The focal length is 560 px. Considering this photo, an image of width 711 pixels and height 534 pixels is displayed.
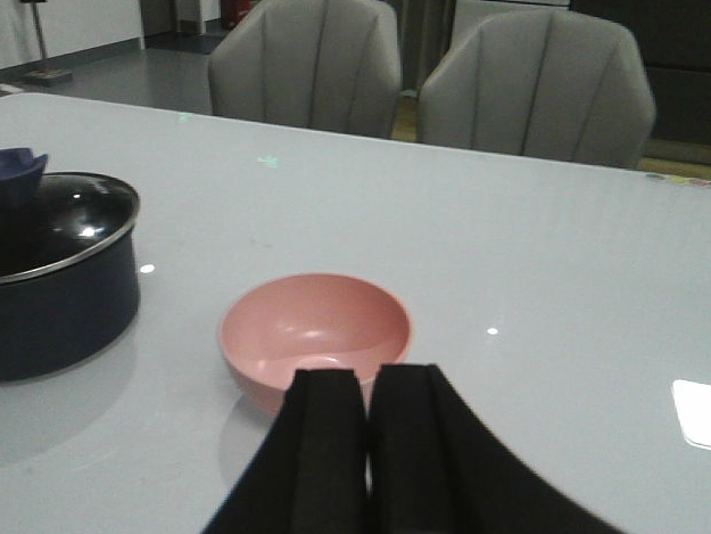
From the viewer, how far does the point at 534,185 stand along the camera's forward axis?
770 mm

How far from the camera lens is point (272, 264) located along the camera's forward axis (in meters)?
0.567

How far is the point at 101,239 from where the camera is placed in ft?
1.337

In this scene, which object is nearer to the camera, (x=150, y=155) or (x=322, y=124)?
(x=150, y=155)

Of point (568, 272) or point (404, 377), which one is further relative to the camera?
point (568, 272)

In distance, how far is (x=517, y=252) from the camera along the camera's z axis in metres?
0.609

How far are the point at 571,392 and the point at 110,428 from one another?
330mm

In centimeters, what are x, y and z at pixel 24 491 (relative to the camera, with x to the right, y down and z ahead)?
(-19.6, 13.3, 33.7)

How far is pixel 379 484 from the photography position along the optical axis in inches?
3.11

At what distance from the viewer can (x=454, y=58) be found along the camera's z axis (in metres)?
1.157

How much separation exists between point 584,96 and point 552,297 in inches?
29.72

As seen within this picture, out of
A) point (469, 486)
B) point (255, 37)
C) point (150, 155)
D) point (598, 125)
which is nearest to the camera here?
point (469, 486)

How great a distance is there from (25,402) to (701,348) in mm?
529

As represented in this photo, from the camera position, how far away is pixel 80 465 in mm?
354

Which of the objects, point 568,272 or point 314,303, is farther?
point 568,272

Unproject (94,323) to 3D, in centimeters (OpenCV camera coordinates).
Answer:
(-19.4, 4.2, 42.0)

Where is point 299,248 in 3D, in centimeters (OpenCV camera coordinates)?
(-6.0, -1.9, 59.6)

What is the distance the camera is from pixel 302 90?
133.7 centimetres

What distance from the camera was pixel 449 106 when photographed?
1171 mm

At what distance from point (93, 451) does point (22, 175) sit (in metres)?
0.198

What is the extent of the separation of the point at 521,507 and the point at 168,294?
48.2cm

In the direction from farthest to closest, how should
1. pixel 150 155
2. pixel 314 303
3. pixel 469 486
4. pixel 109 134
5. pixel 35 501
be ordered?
1. pixel 109 134
2. pixel 150 155
3. pixel 314 303
4. pixel 35 501
5. pixel 469 486

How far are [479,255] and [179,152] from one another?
1.587 ft
